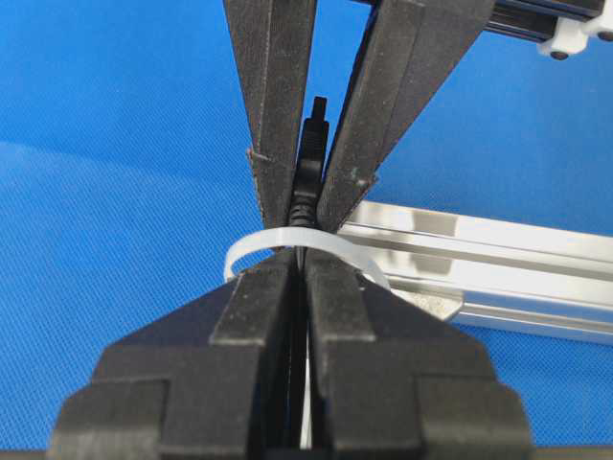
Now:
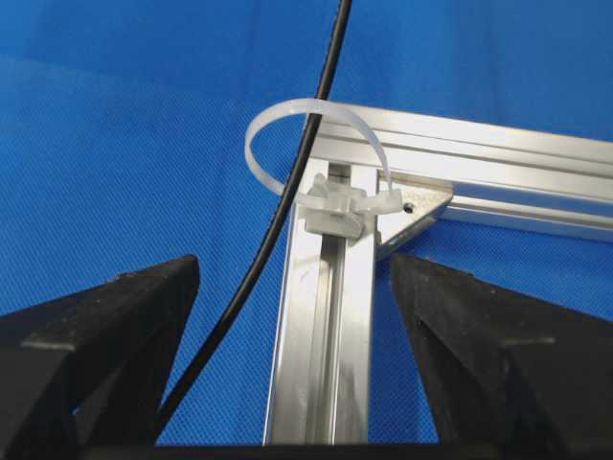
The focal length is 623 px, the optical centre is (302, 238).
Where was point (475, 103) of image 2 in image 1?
[487, 187]
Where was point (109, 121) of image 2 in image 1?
[81, 209]
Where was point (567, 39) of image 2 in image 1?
[585, 112]
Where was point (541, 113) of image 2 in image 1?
[560, 197]
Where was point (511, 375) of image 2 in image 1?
on the gripper
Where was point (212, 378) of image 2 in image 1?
out of view
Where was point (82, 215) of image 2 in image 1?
[46, 322]
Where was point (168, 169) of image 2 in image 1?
[145, 266]
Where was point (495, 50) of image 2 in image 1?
[508, 125]
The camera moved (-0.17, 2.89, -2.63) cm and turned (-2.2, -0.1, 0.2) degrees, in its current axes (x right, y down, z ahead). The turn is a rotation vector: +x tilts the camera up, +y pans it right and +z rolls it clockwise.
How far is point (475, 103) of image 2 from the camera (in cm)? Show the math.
Match in image 1: (487, 187)
Lens distortion: small
Corrected for the turn = (487, 187) rotated by (2.2, 0.1, -0.2) degrees = (489, 162)
Disparity in y = 162 - 103 = 59 px
Pixels from centre = 162 - 238 = -76 px
Depth = (focal length × move down - pixels from centre × move ahead) / disparity = (623 × 2.89 - (-76) × (-2.63)) / 59 = (1800.47 - 199.88) / 59 = 1600.59 / 59 = 27.1 cm
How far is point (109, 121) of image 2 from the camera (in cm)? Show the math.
Match in image 1: (81, 209)
Lens distortion: small
Corrected for the turn = (81, 209) rotated by (2.2, 0.1, -0.2) degrees = (82, 186)
Disparity in y = 186 - 121 = 65 px
Pixels from centre = 186 - 238 = -52 px
Depth = (focal length × move down - pixels from centre × move ahead) / disparity = (623 × 2.89 - (-52) × (-2.63)) / 65 = (1800.47 - 136.76) / 65 = 1663.71 / 65 = 25.6 cm
